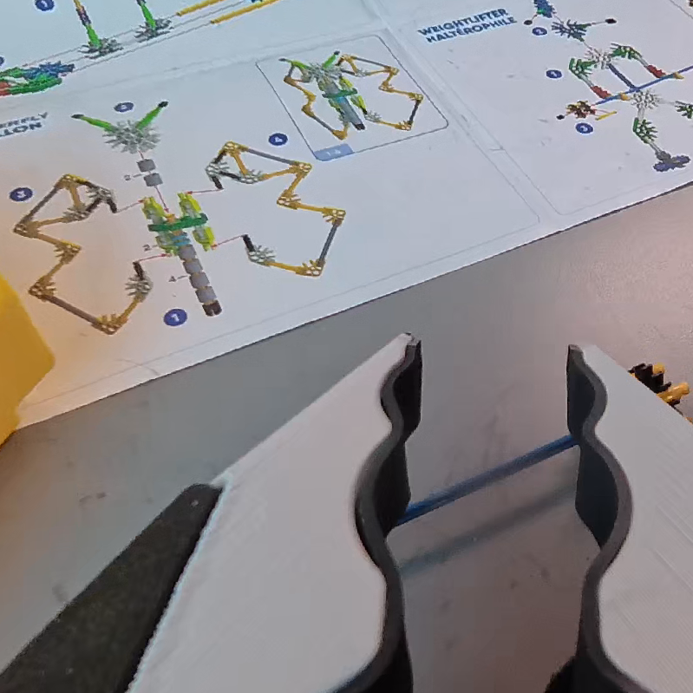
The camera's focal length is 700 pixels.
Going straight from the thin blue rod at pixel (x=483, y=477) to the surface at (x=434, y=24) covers 229 mm.
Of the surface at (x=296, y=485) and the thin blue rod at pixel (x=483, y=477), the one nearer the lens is the surface at (x=296, y=485).
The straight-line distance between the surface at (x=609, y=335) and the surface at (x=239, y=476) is 152 mm.
